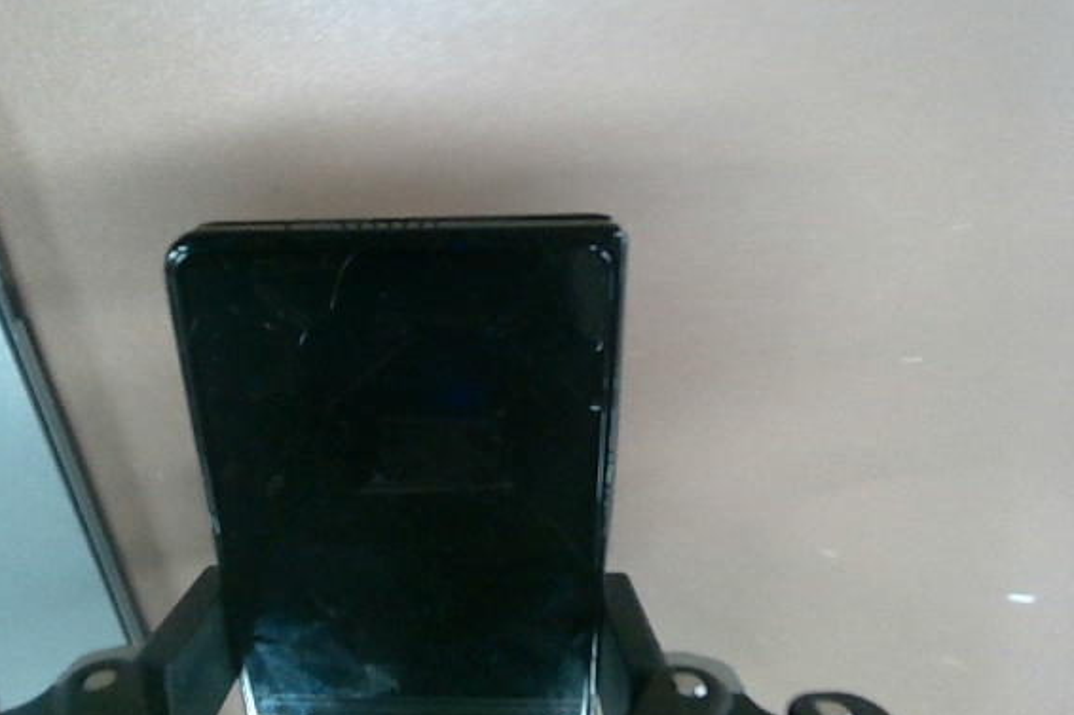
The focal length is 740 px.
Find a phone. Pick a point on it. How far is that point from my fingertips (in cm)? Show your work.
Where the fingertips would meet: at (423, 600), depth ≈ 16.4 cm
Phone: at (401, 382), depth ≈ 12.0 cm
Ahead = object depth - fingertip depth = 12.0 - 16.4 = -4.4 cm
Right of the fingertips ≈ -0.1 cm
Down from the fingertips ≈ -5.2 cm
Straight-line distance = √(ahead² + right² + down²) = √((-4.4)² + (-0.1)² + (-5.2)²) = 6.8 cm
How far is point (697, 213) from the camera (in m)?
0.178
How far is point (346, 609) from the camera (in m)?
0.136
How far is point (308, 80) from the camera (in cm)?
16.2
